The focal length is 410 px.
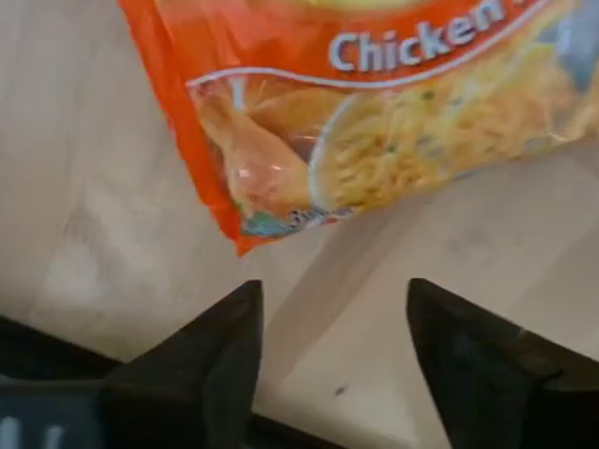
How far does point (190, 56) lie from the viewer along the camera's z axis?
107mm

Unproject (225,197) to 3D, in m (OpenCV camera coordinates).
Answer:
(-0.024, -0.008, 0.128)

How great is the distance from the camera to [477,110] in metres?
0.116

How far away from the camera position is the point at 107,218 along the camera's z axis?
155 mm

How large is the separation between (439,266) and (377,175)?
73 mm

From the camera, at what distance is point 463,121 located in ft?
0.384

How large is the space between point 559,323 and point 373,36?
6.79 inches

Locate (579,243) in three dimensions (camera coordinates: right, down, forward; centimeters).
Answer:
(12.3, 0.9, 17.7)

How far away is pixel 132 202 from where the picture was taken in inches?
6.04

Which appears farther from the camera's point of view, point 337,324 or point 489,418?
point 337,324

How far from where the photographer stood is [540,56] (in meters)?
0.112

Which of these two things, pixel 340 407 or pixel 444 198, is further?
pixel 340 407

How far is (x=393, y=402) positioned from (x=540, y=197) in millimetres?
124

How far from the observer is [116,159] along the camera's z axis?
5.73 inches

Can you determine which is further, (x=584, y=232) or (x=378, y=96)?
(x=584, y=232)

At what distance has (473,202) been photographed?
16.4cm

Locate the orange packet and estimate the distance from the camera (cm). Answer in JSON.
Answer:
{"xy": [396, 106], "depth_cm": 11.2}

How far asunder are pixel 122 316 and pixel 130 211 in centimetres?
5.1
